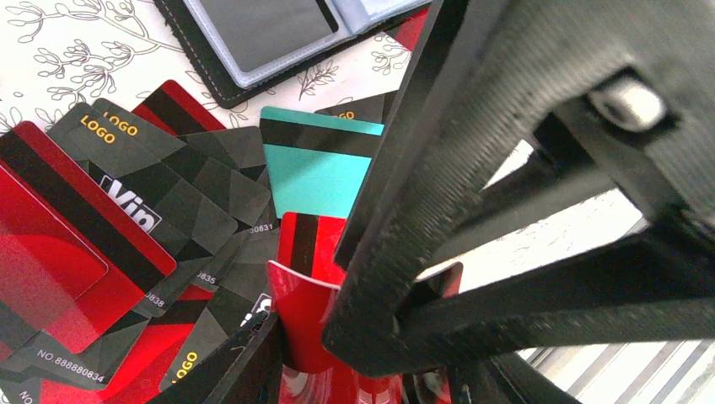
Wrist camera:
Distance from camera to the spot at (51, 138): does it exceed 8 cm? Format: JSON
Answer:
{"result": true}
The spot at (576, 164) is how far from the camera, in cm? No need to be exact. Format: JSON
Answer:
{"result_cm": 8}
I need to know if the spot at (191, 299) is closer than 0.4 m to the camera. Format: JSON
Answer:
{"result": true}
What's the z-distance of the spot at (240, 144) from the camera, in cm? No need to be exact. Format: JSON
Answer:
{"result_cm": 17}
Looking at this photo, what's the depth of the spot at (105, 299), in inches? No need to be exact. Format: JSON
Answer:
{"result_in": 6}
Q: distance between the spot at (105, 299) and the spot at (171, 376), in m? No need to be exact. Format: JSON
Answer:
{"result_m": 0.04}
